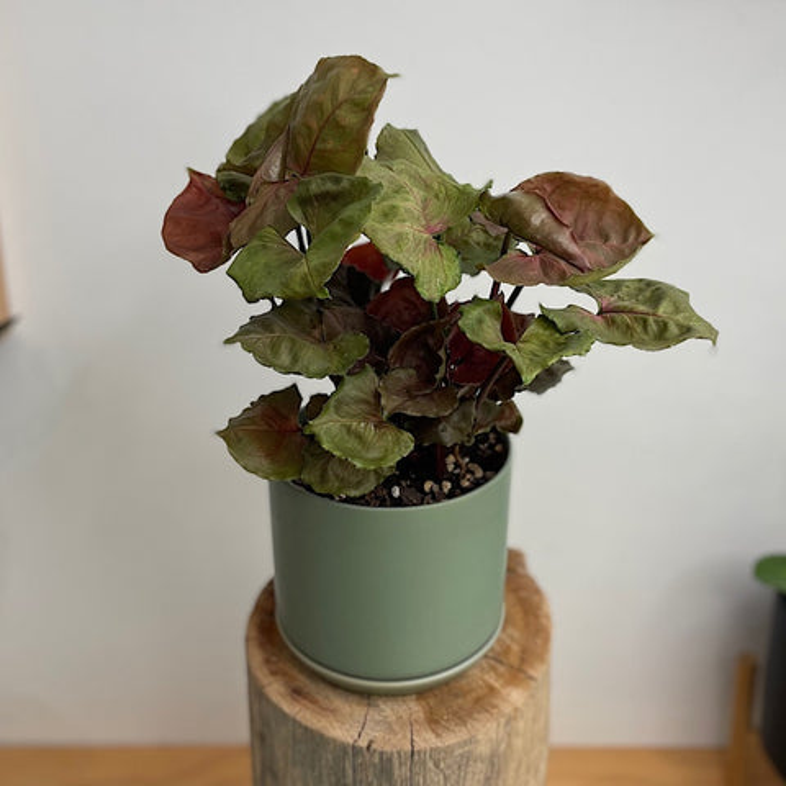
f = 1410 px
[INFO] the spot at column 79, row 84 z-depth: 1026 mm
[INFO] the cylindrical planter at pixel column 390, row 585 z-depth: 797 mm
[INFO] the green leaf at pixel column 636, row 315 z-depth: 737 mm
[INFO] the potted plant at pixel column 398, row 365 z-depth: 772 mm
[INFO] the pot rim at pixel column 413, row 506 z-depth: 784 mm
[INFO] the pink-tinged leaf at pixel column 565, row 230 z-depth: 725 mm
